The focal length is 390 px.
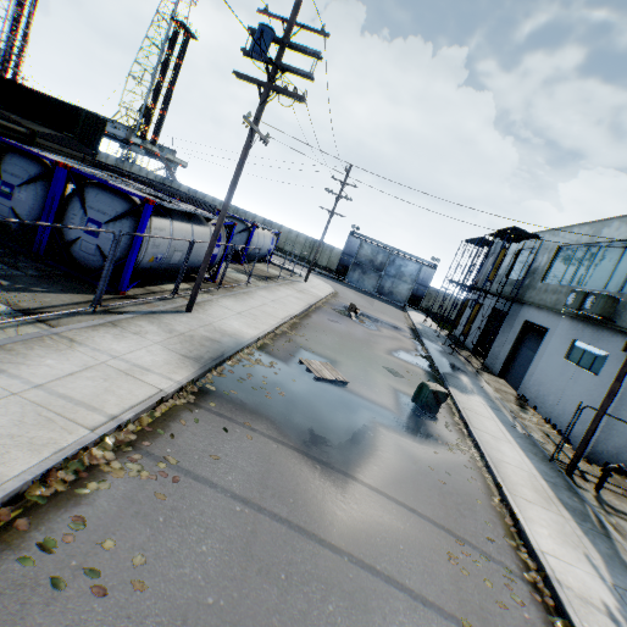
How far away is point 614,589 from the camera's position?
7159 mm

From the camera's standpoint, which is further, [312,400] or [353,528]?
[312,400]

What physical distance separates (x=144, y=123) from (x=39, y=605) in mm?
69277

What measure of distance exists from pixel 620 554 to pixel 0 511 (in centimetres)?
1130

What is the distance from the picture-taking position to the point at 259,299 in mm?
18945

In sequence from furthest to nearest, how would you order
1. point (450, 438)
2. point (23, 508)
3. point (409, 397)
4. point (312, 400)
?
point (409, 397)
point (450, 438)
point (312, 400)
point (23, 508)

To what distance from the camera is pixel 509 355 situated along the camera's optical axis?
2429cm

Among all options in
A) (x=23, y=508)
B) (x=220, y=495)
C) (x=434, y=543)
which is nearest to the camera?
(x=23, y=508)

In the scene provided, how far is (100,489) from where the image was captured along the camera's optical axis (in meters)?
5.25

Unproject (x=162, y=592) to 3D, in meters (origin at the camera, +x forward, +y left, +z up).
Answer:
(4.31, 1.59, -2.95)

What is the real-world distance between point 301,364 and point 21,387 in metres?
7.87

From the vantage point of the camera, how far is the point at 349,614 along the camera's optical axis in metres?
4.90

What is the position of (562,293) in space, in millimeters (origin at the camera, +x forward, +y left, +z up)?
(20058, -13079, 1076)

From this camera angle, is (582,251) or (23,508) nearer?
(23,508)

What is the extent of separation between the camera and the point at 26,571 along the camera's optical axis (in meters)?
4.01

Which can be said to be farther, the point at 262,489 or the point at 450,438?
the point at 450,438

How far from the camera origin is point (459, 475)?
9.66 m

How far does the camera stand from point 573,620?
5992 millimetres

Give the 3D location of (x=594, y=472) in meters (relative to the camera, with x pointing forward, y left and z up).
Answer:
(13.35, -9.66, -5.45)

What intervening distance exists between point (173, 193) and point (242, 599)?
2711cm

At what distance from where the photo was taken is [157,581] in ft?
14.4

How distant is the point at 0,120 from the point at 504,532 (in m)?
20.6

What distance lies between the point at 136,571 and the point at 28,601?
0.95 m
